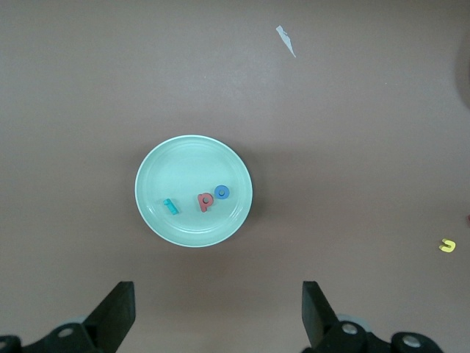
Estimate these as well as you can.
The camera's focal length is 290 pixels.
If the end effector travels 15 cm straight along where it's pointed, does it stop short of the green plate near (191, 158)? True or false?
true
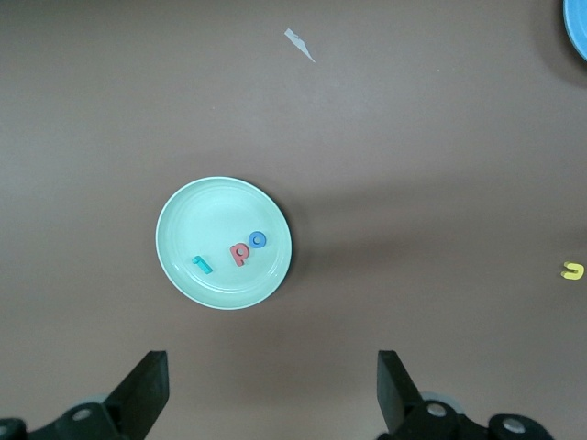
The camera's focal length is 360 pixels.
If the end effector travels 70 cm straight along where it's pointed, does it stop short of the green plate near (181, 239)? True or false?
false
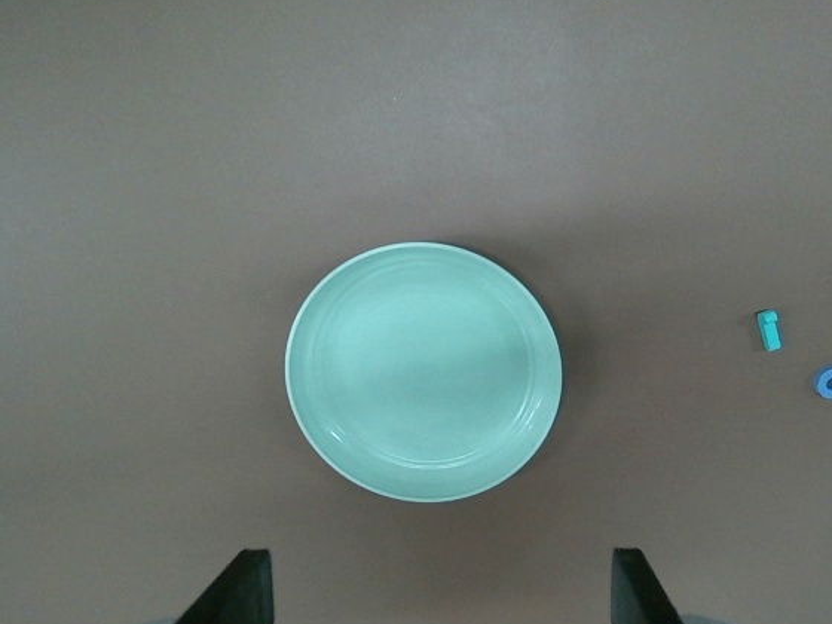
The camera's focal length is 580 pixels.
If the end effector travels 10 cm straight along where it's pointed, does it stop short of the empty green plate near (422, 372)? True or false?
true
